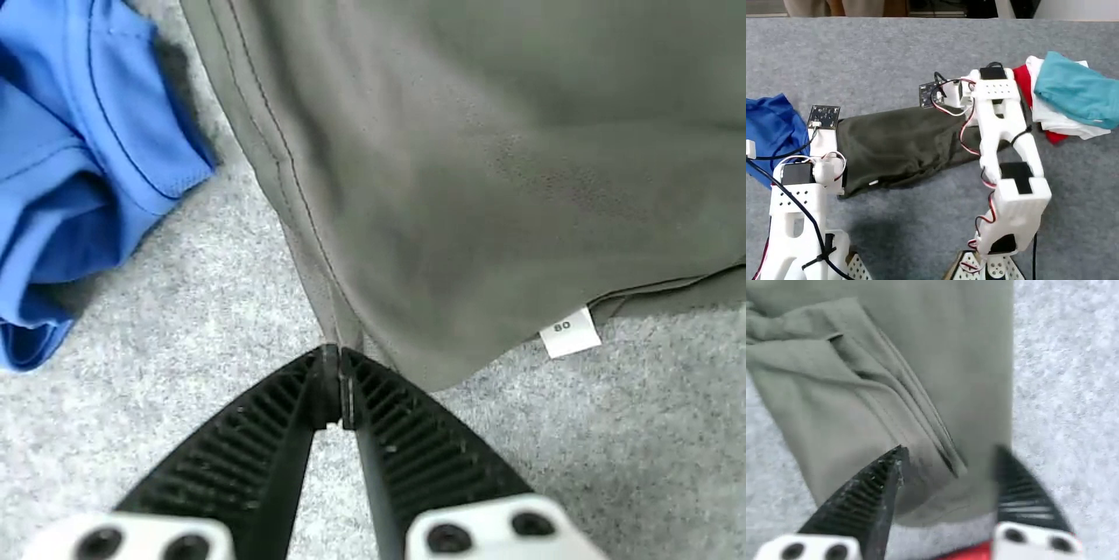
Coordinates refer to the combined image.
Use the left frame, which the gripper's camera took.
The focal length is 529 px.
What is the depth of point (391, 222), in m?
0.159
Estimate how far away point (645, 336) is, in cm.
17.2
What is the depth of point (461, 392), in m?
0.176
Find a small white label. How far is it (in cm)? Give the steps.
Pixel: (564, 335)
Opposite edges: (543, 343), (593, 324)
Apparent span = √((593 - 543)² + (343 - 324)²) = 53 px
True span ≈ 1.7 cm
Depth = focal length · true span / apparent span = 529 · 1.7 / 53 = 17.0 cm
